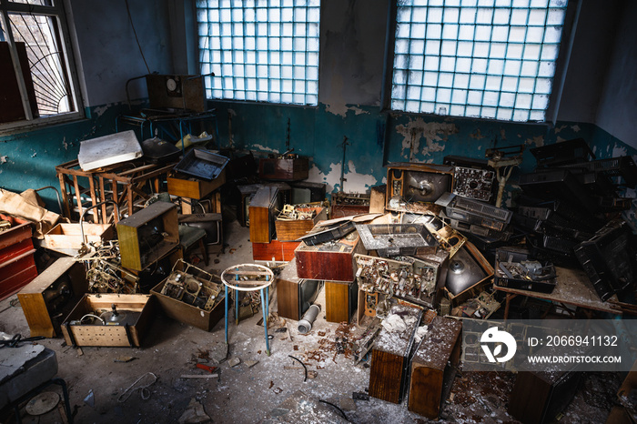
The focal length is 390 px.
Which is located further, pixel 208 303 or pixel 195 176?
pixel 195 176

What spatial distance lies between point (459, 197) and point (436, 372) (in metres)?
2.43

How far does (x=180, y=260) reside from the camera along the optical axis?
579 cm

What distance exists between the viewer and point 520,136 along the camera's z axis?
289 inches

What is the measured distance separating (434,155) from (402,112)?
1082 millimetres

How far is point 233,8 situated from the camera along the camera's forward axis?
8.70 metres

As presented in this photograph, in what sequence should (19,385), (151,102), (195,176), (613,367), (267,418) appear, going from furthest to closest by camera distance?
(151,102), (195,176), (613,367), (267,418), (19,385)

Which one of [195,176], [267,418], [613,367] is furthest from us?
[195,176]

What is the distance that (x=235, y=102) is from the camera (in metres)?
9.12

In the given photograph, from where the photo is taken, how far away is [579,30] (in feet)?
21.5

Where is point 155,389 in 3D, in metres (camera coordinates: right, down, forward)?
(-1.78, 1.94, 4.29)

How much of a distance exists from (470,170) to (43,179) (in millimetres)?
6981

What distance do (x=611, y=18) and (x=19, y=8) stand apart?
30.9ft

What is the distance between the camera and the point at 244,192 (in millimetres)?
7832

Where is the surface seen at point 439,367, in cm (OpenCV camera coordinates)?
(117, 149, 378)

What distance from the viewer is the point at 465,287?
5152mm

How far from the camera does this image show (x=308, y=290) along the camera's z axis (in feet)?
18.4

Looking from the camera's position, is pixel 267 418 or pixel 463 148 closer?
pixel 267 418

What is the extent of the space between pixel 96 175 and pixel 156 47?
4001 millimetres

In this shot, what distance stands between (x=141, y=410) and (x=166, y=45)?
782cm

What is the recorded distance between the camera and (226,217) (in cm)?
823

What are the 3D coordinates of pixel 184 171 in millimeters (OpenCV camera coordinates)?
(-2299, -694, 6750)
